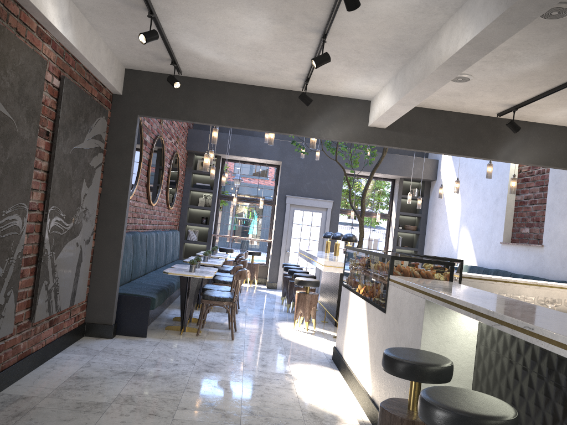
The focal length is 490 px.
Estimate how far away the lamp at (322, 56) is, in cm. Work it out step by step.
Endpoints: (323, 40), (330, 61)
Actual span ≈ 17.2 cm
Span in pixels = sqrt((330 - 323)^2 + (61 - 40)^2) = 22 px
Distance from the camera = focal length * actual span / span in pixels = 490 * 17.2 / 22 = 383.1 cm
